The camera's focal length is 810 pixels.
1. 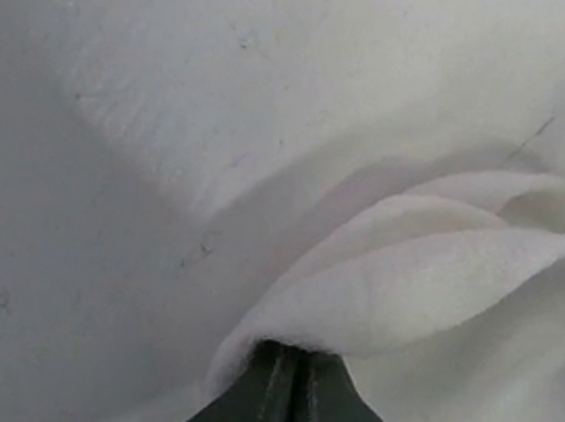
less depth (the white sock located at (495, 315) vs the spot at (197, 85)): The spot at (197, 85)
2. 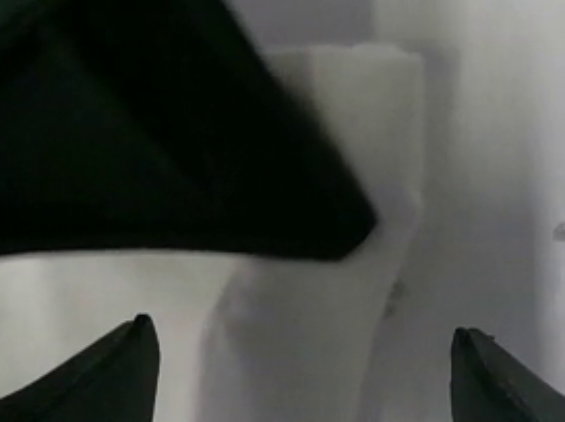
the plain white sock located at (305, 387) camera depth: 19 cm
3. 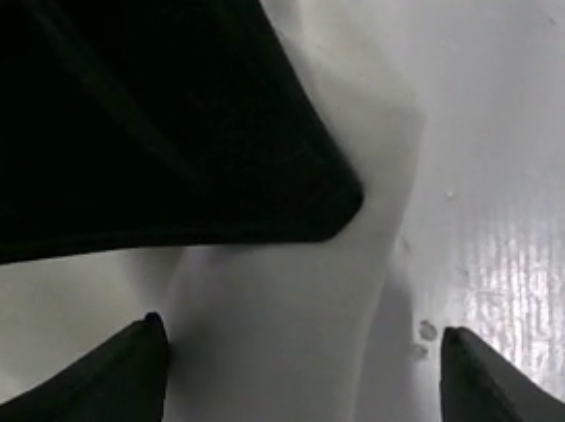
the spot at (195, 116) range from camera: 13 cm
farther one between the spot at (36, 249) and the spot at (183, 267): The spot at (183, 267)
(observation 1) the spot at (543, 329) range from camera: 19 cm
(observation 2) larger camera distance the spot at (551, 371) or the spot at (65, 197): The spot at (551, 371)
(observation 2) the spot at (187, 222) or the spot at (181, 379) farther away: The spot at (181, 379)
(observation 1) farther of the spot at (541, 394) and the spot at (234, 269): The spot at (541, 394)
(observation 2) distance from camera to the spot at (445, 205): 18 cm
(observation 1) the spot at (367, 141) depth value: 15 cm
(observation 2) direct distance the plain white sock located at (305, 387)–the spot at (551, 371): 6 cm
